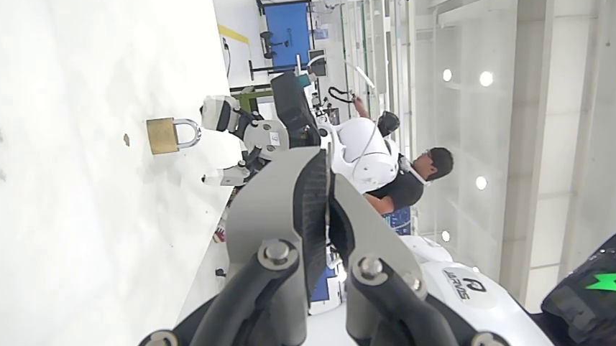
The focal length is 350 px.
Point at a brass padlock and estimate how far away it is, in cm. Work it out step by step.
Position in the image: (161, 131)
Opposite edges: (172, 117), (176, 152)
Apparent size = √((176 − 172)² + (152 − 117)²) = 35 px
Actual size ≈ 4.4 cm
Depth = focal length × actual size / apparent size = 350 × 4.4 / 35 = 44.0 cm
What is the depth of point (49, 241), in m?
0.246
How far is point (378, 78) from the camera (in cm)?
608.7
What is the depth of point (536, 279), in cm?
413.4
